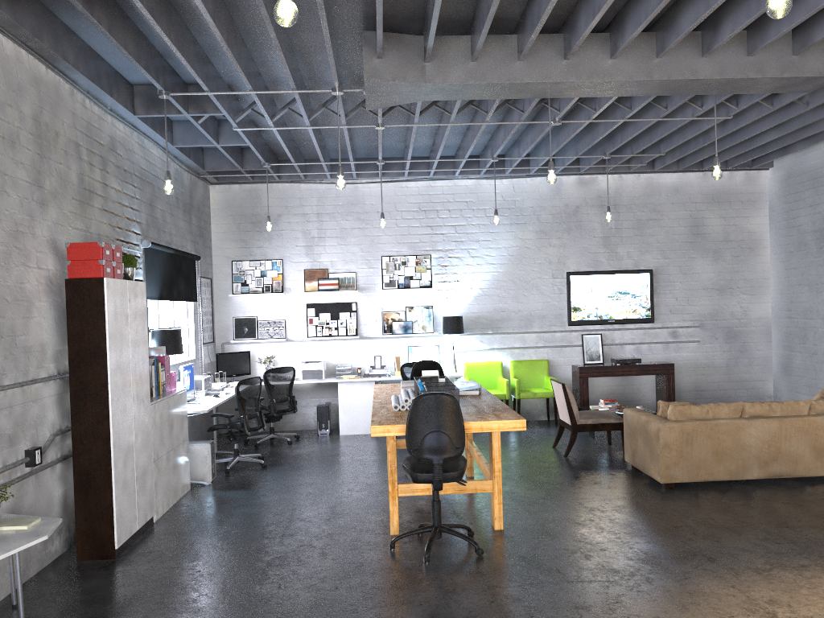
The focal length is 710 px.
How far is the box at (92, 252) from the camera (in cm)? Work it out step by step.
Endpoints: (66, 251), (112, 251)
Actual size ≈ 33.7 cm
Size in pixels = 112 - 66 = 46 px
Depth = focal length * actual size / size in pixels = 710 * 33.7 / 46 = 520.2 cm
